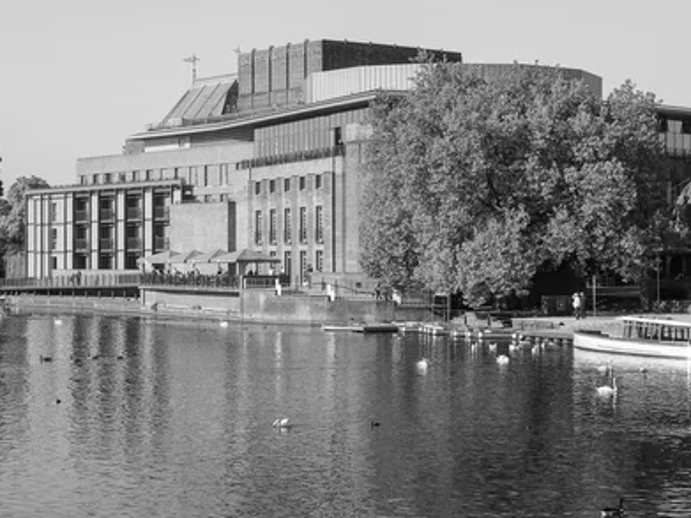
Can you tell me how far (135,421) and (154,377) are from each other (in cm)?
1804

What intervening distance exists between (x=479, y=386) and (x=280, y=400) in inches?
428

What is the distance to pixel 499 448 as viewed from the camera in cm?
5068

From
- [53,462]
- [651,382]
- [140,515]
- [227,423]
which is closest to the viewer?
[140,515]

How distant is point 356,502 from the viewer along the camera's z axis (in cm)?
4147

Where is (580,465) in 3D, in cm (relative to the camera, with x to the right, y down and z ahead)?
(811, 714, 4712)

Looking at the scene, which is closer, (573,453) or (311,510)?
(311,510)

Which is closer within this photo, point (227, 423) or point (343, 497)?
point (343, 497)

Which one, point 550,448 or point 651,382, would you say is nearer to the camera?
point 550,448

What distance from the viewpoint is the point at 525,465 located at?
155ft

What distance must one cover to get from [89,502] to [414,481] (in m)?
10.4

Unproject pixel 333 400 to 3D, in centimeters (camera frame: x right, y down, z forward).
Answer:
(-59, 673, 6514)

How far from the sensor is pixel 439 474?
45.7 meters

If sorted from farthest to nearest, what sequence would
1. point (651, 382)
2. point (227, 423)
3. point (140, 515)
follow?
1. point (651, 382)
2. point (227, 423)
3. point (140, 515)

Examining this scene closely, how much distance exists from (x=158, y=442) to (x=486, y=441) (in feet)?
41.5

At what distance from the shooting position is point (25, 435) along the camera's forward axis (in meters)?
55.2

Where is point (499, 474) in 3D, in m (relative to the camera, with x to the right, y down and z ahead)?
(5.13, 7.19, 45.53)

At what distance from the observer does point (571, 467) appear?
46846 mm

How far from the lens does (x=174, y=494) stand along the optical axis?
43.0m

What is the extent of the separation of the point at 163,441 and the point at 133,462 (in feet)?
15.4

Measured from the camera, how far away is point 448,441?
52.5 meters

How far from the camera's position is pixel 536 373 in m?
75.1

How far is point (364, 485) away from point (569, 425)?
1496 cm
